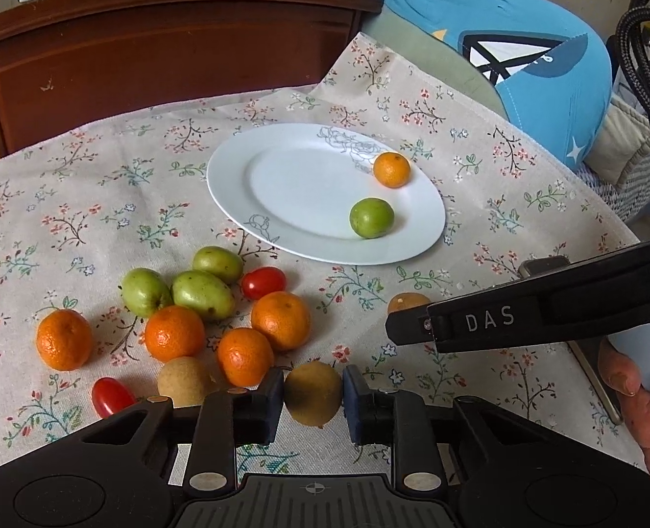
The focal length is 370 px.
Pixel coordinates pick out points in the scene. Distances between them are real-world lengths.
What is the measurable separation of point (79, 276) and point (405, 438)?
22.3 centimetres

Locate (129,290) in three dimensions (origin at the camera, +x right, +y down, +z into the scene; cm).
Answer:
(-10.7, 1.3, 18.1)

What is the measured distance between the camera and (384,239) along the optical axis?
0.882 ft

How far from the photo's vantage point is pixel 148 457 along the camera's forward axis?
66mm

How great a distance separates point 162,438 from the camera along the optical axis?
3.05 inches

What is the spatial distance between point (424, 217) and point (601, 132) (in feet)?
0.931

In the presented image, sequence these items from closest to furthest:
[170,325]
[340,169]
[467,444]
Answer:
[467,444]
[170,325]
[340,169]

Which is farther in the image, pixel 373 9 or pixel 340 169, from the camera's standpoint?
pixel 373 9

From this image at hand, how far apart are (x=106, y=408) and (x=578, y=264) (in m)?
0.193

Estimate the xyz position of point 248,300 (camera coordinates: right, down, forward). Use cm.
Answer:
(-4.7, 2.2, 21.9)

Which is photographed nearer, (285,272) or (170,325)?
(170,325)

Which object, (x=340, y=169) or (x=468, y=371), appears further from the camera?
(x=340, y=169)

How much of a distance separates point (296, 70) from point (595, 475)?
48.5 cm

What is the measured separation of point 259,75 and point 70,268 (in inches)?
12.63

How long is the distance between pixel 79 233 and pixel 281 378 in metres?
0.202

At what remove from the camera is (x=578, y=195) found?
0.286m

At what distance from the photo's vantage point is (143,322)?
19.3 cm

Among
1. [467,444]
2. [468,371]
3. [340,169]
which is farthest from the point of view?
[340,169]

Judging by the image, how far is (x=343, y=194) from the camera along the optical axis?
31.2 cm

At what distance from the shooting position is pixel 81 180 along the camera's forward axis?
0.266 metres

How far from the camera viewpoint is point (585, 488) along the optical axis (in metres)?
0.047

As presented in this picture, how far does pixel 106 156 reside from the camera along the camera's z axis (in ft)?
0.975

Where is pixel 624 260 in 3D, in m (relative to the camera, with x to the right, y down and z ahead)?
(0.076, -0.002, 0.070)
